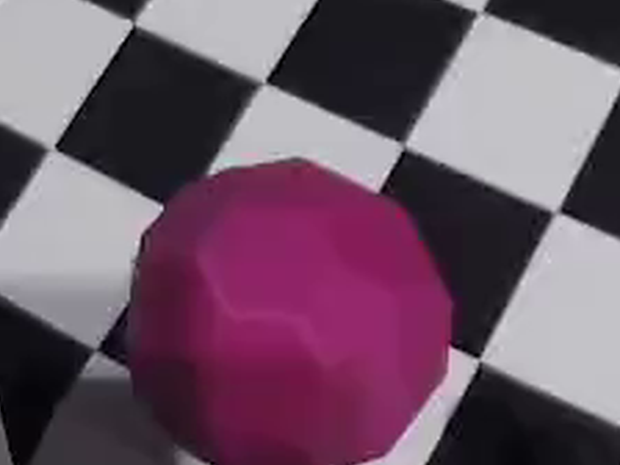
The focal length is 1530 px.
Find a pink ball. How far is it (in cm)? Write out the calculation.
Location: (292, 311)
Edges: (140, 255), (427, 392)
Size in the image = √((427 − 140)² + (392 − 255)²) = 318 px
Real size ≈ 3.2 cm
Depth = focal length × real size / size in the image = 1530 × 3.2 / 318 = 15.4 cm
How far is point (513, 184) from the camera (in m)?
0.18
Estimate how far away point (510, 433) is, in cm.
16.9
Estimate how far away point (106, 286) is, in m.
0.18
